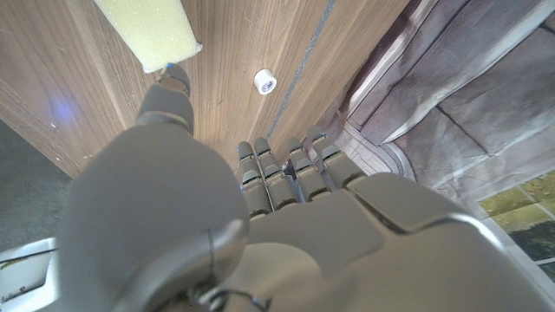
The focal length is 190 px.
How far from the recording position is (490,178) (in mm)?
414

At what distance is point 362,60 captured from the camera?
574mm

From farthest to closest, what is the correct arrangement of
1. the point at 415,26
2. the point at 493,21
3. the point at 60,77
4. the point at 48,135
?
the point at 415,26 → the point at 493,21 → the point at 48,135 → the point at 60,77

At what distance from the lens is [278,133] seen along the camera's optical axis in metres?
0.685

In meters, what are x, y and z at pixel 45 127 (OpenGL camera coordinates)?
(-0.306, 0.041, -0.259)

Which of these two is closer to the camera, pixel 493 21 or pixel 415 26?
pixel 493 21

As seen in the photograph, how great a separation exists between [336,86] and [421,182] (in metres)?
0.364

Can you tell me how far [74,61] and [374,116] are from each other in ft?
2.204

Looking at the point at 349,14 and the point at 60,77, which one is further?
the point at 349,14

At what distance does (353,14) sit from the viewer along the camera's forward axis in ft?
1.294

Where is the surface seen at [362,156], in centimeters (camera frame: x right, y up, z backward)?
(29.8, 1.4, -64.9)

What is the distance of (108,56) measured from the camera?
23.2 cm

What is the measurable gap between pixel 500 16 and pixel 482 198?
341 millimetres

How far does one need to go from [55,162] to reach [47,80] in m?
0.158

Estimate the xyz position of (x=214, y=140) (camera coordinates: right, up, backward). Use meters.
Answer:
(-0.155, 0.049, -0.507)

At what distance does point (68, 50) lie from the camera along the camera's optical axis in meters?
0.208

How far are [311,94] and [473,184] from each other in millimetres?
438

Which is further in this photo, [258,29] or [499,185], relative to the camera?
[499,185]

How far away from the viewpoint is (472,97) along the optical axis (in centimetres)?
42.6

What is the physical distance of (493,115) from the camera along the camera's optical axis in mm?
394

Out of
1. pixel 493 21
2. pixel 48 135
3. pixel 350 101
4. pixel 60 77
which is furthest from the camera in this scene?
pixel 350 101

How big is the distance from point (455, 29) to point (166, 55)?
23.41 inches

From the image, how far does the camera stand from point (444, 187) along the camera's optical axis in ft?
1.646
